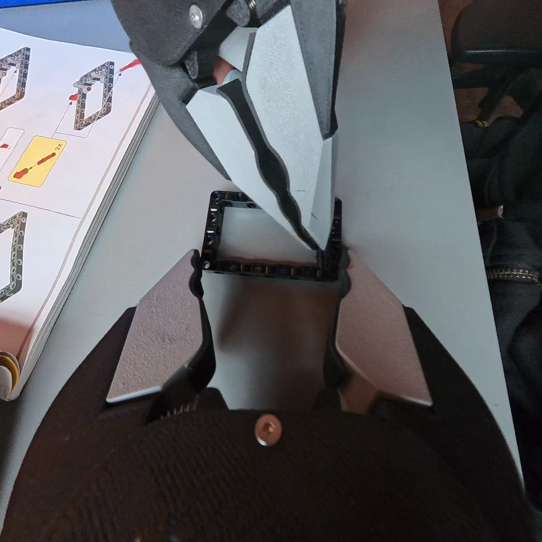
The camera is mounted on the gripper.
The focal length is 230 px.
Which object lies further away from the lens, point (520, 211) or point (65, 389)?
point (520, 211)
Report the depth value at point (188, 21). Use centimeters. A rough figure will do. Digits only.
8
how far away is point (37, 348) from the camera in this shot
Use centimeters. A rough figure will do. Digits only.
14
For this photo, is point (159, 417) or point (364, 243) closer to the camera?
point (159, 417)
